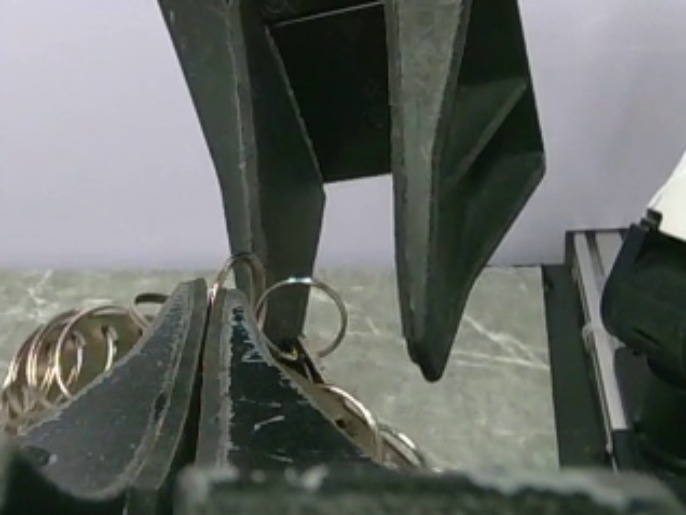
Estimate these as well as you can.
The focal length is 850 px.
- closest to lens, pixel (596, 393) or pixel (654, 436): Pixel (654, 436).
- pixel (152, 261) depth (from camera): 89 cm.
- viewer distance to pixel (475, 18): 19 cm.
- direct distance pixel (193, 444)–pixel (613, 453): 52 cm.
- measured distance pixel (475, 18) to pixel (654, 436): 41 cm.
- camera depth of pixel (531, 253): 83 cm.
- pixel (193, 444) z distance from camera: 8 cm.
